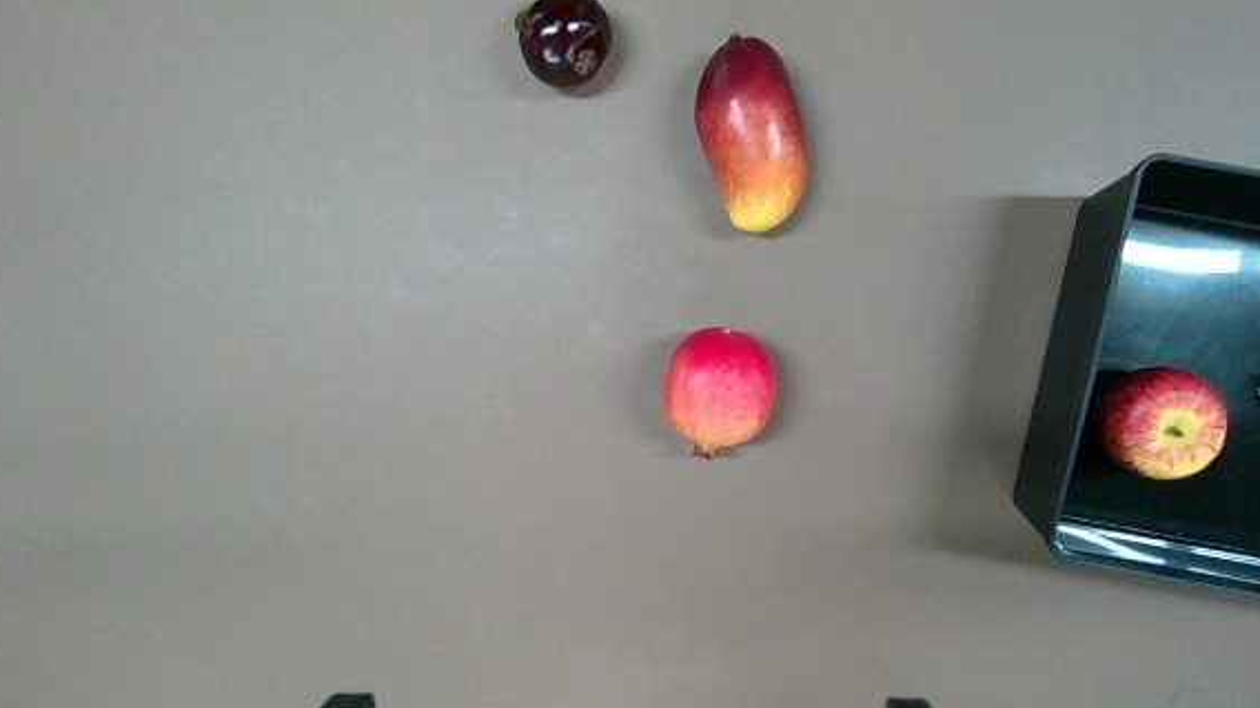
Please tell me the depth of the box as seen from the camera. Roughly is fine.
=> about 0.58 m
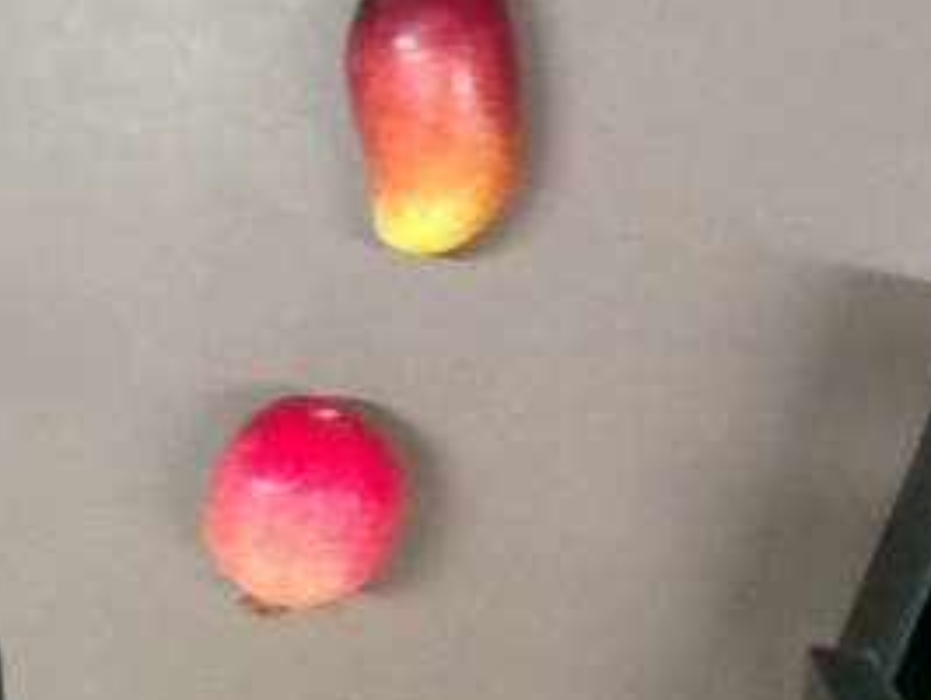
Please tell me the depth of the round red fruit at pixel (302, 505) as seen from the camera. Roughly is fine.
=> about 0.50 m
